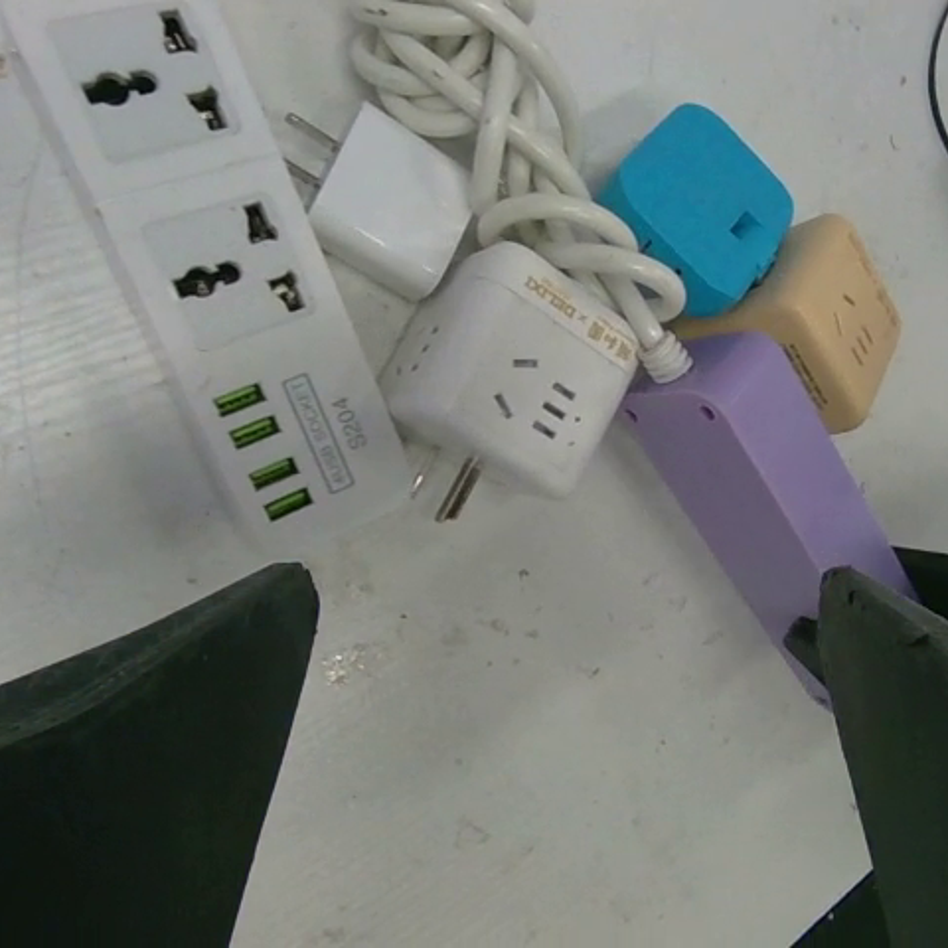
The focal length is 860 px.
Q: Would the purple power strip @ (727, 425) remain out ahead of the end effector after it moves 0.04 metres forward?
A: yes
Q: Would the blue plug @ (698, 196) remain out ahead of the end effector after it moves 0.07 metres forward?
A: yes
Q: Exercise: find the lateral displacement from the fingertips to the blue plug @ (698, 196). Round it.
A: right 4 centimetres
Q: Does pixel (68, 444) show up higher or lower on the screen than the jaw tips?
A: higher
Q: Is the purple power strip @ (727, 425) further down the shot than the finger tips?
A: no
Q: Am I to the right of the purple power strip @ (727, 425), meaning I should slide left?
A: no
